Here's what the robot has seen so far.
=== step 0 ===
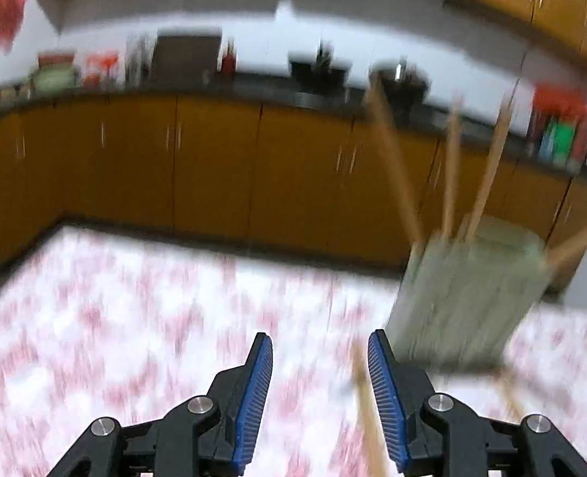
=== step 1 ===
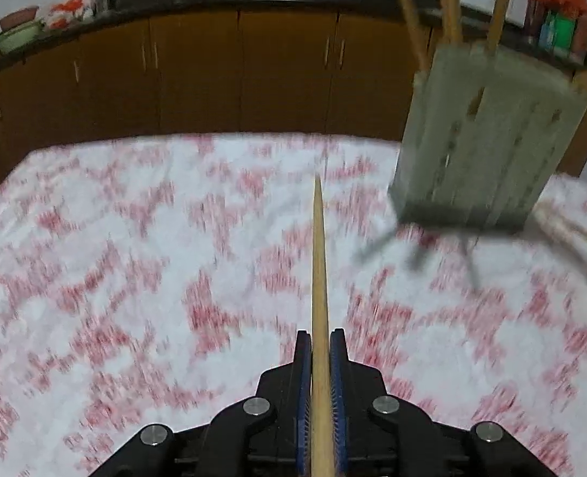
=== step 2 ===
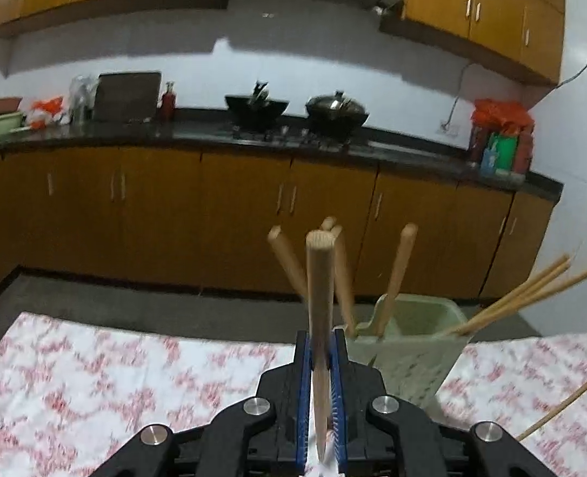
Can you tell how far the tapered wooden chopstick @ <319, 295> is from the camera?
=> 3.7 inches
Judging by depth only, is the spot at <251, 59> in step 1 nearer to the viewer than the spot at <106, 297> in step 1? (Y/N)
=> N
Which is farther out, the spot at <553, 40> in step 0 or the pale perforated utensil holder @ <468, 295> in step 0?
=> The spot at <553, 40> in step 0
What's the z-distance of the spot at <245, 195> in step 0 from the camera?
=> 58.8 inches
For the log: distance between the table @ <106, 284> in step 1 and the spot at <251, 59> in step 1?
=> 49.4 inches
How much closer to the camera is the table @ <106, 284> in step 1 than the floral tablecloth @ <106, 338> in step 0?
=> 3.4 inches
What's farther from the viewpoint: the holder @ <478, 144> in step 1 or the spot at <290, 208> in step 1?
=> The spot at <290, 208> in step 1
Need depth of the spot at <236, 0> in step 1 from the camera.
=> 40.8 inches
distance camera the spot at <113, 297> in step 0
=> 13.4 inches
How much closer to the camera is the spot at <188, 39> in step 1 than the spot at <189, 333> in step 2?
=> 8.2 inches
